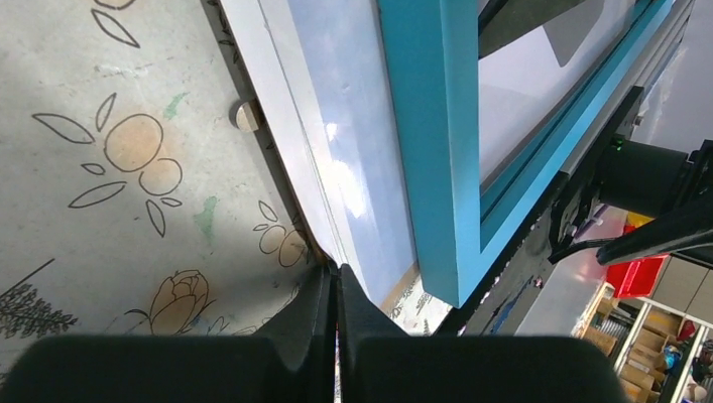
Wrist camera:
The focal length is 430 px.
What distance separates the surface at (x=218, y=289) from the bench located at (x=31, y=219)?
[a] 27 millimeters
[b] 51 millimeters
[c] 15 millimeters
[b] 51 millimeters
The bench located at (x=31, y=219) — depth?
[a] 77 millimeters
[b] 151 millimeters
[c] 40 millimeters
[d] 294 millimeters
[a] 77 millimeters
At what distance from the camera does the surface at (x=218, y=289) appear?
[a] 70 millimeters
[b] 118 millimeters
[b] 118 millimeters
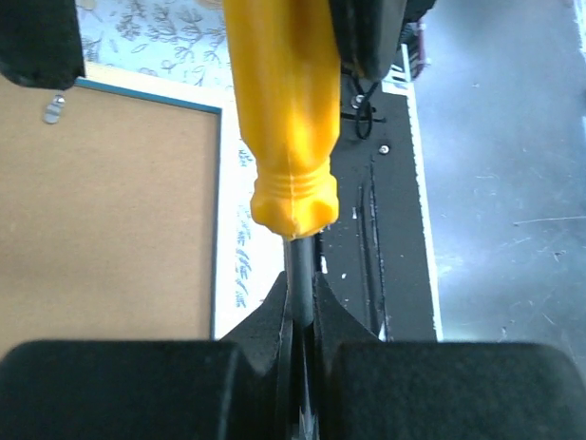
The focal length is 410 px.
What distance separates the yellow-handled screwdriver located at (x=287, y=116) from the surface at (x=81, y=419)?
[a] 8 millimeters
[b] 29 millimeters
[c] 55 millimeters
[d] 16 millimeters
[c] 55 millimeters
The surface at (x=113, y=165) — depth?
[a] 2431 millimeters
[b] 295 millimeters
[c] 595 millimeters
[d] 1203 millimeters
[b] 295 millimeters
At what distance from the camera does the yellow-handled screwdriver located at (x=287, y=116) appear?
[a] 38 millimeters
[b] 20 millimeters
[c] 72 millimeters
[d] 137 millimeters
[c] 72 millimeters
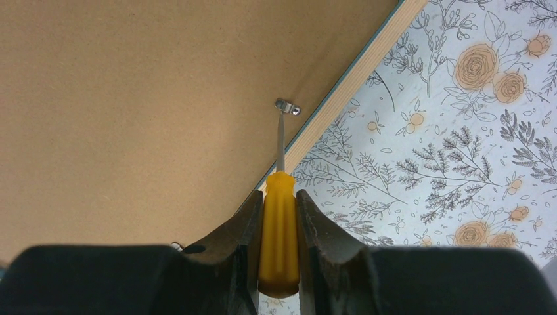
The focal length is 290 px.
What distance separates the metal clip located at (x=288, y=106) from the yellow screwdriver located at (x=279, y=249)?
[a] 71 millimeters
[b] 33 millimeters
[c] 154 millimeters
[d] 15 millimeters
[c] 154 millimeters
The surface at (x=394, y=176) — depth?
[a] 280 millimeters
[b] 131 millimeters
[c] 29 millimeters
[d] 61 millimeters
[a] 280 millimeters
At what distance from the camera does the yellow screwdriver located at (x=279, y=249) appear?
[a] 26 millimeters
[b] 13 millimeters
[c] 104 millimeters
[d] 52 millimeters
[c] 104 millimeters
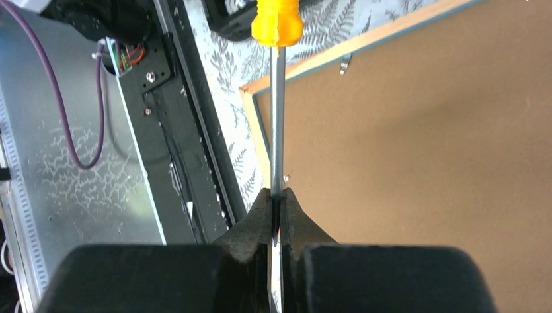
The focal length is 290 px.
What distance separates the surface at (x=133, y=197) from the screwdriver located at (x=277, y=23)?
[a] 472 millimeters
[b] 101 millimeters
[c] 219 millimeters
[d] 47 millimeters
[a] 472 millimeters
The screwdriver located at (x=277, y=23) — depth?
[a] 40 millimeters
[b] 84 millimeters
[b] 84 millimeters
At what distance from the camera does the surface at (x=396, y=49) appear?
[a] 305 millimeters
[b] 162 millimeters
[a] 305 millimeters
